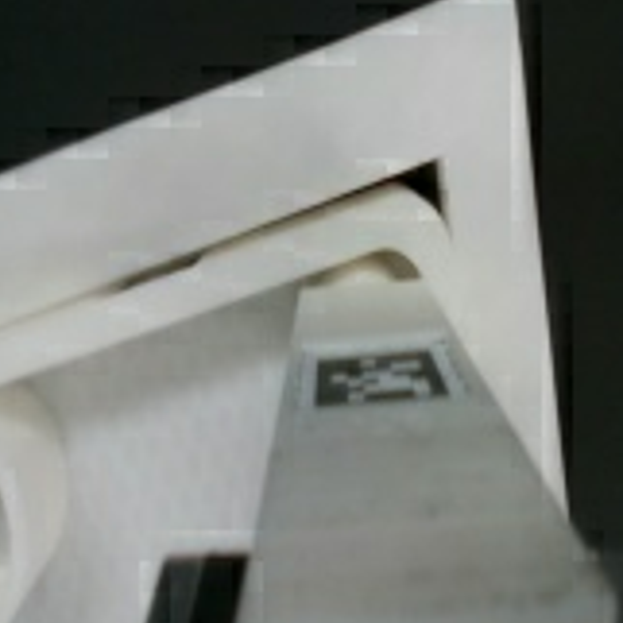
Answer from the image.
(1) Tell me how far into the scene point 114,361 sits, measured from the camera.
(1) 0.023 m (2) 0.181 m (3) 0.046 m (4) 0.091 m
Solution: 2
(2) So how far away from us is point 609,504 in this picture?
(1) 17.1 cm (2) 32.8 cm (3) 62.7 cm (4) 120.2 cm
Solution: 1
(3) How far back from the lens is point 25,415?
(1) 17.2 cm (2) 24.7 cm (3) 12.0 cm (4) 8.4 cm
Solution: 1
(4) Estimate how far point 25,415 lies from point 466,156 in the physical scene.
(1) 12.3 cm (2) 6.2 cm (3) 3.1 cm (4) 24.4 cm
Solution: 1
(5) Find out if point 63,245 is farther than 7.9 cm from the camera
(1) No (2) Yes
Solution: 2
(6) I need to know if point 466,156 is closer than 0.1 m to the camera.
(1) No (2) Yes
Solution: 1
